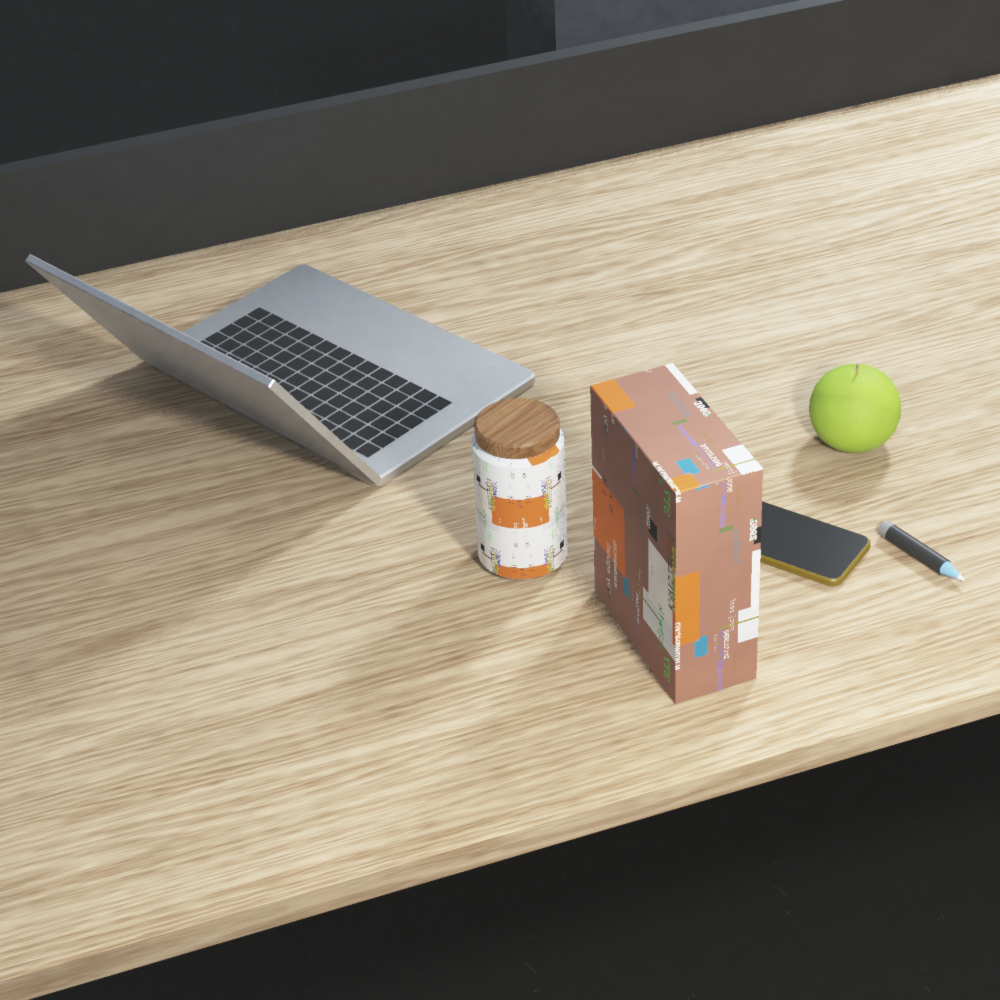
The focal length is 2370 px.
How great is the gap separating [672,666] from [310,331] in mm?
630

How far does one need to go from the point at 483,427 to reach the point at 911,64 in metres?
0.955

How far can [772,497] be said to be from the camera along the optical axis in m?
2.098

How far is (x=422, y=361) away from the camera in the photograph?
7.454 ft

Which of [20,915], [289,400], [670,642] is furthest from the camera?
[289,400]

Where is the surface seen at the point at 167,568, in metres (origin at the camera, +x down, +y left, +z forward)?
(0.059, 0.288, 2.054)

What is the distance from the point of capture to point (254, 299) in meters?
2.373

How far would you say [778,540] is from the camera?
6.680ft

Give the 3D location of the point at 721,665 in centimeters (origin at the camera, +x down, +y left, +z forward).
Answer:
(13.2, -17.6, 188.3)

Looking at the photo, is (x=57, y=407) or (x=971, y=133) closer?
(x=57, y=407)

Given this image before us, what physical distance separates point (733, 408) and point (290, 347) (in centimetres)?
43.5

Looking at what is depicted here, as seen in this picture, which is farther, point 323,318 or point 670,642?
point 323,318

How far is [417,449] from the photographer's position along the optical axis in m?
2.158

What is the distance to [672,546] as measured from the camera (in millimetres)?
1797

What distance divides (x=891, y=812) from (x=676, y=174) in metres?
0.747

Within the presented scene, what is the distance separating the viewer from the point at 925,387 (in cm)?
222.3

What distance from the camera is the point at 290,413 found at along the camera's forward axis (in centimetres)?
203.0
